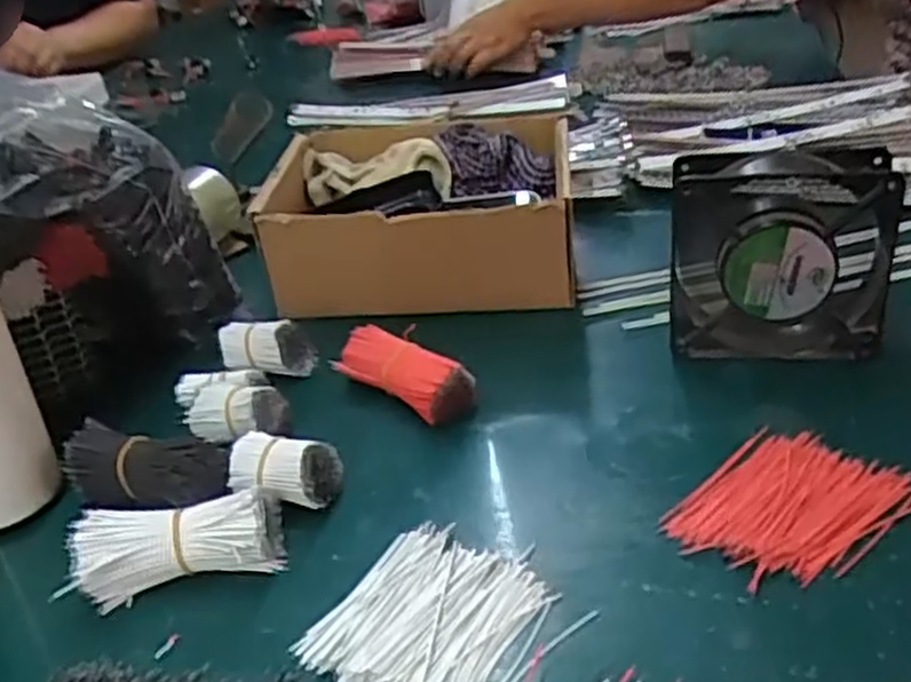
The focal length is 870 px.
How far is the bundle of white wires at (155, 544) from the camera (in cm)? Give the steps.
Opposite edges: (54, 593), (287, 563)
Physical size ≈ 11.1 cm
Size in the image = sqrt((287 - 54)^2 + (593 - 563)^2) = 235 px
Distance = focal length * physical size / size in the image = 870 * 11.1 / 235 = 41.1 cm
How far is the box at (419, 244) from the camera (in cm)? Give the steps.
Opposite edges: (252, 224), (571, 205)
Physical size ≈ 23.9 cm
Size in the image = sqrt((571 - 252)^2 + (224 - 205)^2) = 320 px
Distance = focal length * physical size / size in the image = 870 * 23.9 / 320 = 65.0 cm
